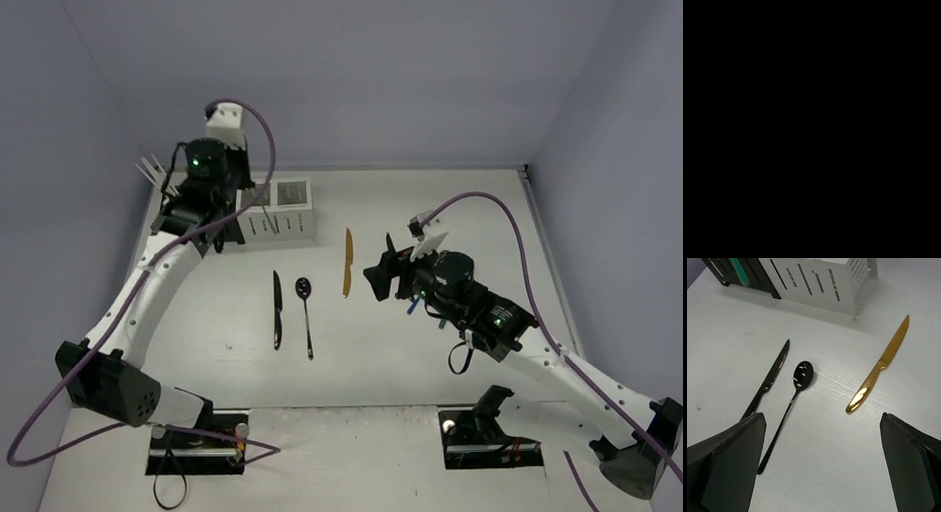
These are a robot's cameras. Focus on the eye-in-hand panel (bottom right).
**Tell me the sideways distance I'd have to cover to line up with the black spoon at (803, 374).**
Left: 33 mm.

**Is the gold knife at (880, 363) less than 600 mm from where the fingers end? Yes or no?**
Yes.

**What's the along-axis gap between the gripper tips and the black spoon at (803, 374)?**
Approx. 218 mm.

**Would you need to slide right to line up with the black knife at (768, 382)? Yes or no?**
No.

